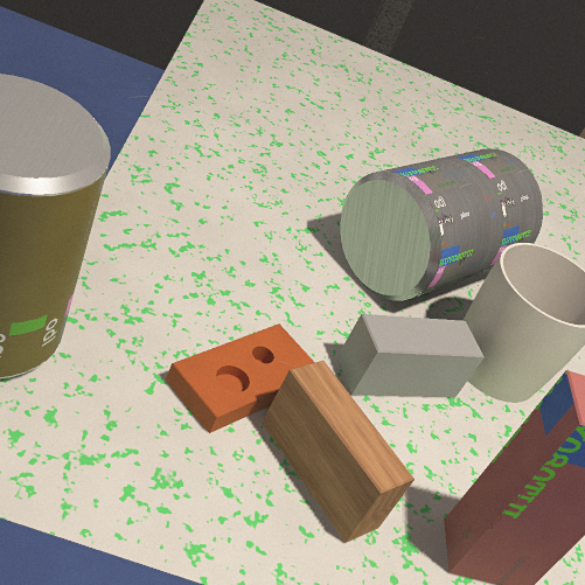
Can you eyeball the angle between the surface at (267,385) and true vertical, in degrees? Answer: 89 degrees
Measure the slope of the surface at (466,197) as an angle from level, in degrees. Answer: 23 degrees
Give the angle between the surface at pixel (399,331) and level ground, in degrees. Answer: 0 degrees
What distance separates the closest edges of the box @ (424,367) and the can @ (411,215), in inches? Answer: 1in
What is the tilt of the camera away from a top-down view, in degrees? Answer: 52 degrees
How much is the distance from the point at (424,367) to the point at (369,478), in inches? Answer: 4in
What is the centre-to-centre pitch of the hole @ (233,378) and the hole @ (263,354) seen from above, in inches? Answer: 1in
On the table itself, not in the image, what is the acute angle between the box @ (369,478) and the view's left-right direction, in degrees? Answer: 55 degrees
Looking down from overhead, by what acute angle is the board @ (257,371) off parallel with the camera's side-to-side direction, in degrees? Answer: 42 degrees
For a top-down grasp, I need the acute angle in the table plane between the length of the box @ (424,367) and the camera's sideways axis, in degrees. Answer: 16 degrees
